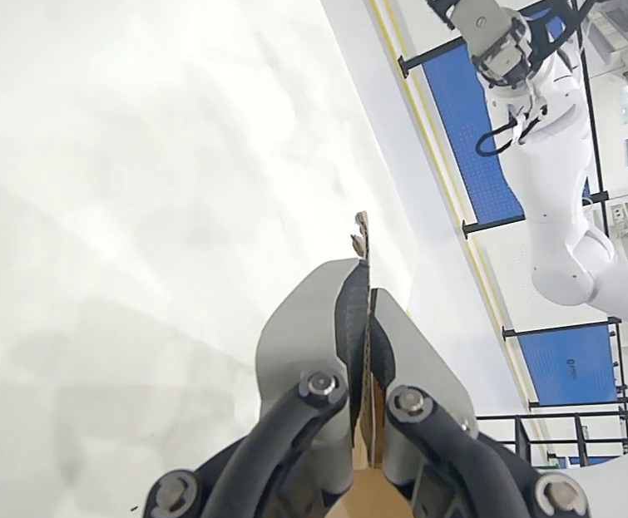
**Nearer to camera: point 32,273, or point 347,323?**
point 347,323

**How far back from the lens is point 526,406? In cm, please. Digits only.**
379.1

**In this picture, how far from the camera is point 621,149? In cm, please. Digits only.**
503.9

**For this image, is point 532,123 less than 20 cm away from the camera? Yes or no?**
no

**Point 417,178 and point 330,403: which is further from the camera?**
point 417,178

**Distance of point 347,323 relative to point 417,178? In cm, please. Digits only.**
287.1

